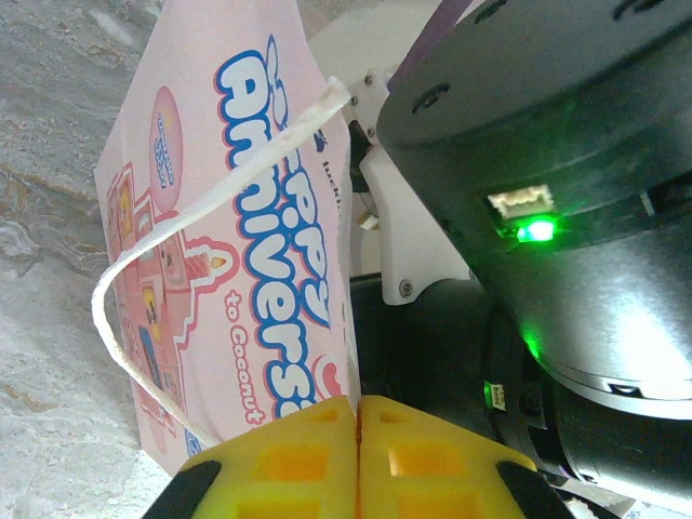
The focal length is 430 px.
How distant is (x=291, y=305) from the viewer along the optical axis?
4.61 inches

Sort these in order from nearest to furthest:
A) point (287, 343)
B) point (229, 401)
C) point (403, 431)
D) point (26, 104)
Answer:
point (403, 431), point (287, 343), point (229, 401), point (26, 104)

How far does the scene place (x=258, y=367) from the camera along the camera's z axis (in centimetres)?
12.9

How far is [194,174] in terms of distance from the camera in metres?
0.14

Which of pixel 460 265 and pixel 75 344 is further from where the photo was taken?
pixel 75 344

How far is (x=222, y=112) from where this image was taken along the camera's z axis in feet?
0.41

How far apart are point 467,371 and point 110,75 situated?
1.130 feet

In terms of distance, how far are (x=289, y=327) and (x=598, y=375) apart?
0.08m

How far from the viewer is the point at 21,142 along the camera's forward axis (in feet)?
0.93

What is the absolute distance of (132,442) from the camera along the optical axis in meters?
0.30

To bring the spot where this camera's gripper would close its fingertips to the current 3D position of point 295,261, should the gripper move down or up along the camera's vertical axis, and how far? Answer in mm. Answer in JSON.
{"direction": "up", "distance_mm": 35}

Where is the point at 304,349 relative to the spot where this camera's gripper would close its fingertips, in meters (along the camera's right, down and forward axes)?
(-0.014, -0.010, 0.024)

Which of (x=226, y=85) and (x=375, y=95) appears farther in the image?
(x=375, y=95)

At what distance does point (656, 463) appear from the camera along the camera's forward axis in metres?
0.09

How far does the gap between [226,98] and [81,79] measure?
0.26 metres

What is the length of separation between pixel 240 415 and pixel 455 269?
92 mm

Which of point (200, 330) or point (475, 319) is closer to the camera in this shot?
point (475, 319)

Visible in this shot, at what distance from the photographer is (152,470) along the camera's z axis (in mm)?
310

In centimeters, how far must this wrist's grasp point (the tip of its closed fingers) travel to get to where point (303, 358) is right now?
2.9

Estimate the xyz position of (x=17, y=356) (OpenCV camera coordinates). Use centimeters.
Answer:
(-21.5, 6.2, 27.1)

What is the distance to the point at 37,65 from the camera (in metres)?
0.29

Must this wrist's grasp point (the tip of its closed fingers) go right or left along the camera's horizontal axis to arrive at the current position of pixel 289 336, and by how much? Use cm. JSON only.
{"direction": "left", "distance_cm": 1.9}

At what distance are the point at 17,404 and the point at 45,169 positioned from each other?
0.517 feet

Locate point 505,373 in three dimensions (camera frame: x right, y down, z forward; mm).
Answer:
(41, 30, 112)

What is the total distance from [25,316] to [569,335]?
0.33 metres

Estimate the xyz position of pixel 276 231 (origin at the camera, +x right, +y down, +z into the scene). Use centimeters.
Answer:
(-2.0, -0.8, 11.6)

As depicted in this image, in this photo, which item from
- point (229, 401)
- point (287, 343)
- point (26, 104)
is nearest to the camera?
point (287, 343)
